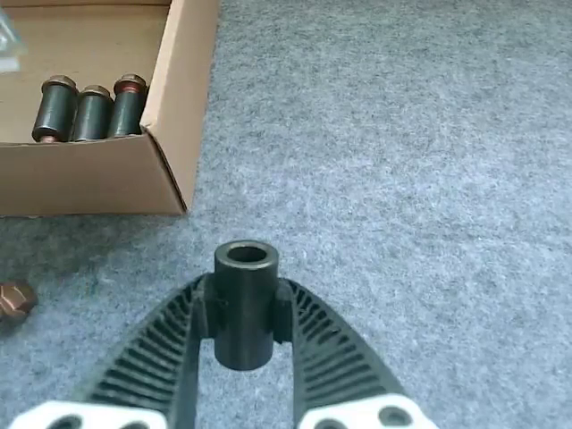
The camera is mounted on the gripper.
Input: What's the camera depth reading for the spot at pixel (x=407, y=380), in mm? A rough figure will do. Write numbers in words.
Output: One hundred sixty-five millimetres
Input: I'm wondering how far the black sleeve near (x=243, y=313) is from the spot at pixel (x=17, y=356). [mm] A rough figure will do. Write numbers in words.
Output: One hundred twenty-eight millimetres
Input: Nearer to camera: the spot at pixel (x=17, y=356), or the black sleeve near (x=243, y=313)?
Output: The black sleeve near (x=243, y=313)
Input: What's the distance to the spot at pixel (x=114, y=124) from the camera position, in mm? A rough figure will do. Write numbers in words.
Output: Two hundred four millimetres
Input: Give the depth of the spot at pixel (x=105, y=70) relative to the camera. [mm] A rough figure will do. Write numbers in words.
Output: Two hundred sixty-five millimetres
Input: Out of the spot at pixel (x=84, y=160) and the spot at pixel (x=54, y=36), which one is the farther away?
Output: The spot at pixel (x=54, y=36)
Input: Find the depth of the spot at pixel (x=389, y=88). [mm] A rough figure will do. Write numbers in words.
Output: Two hundred fifty-one millimetres
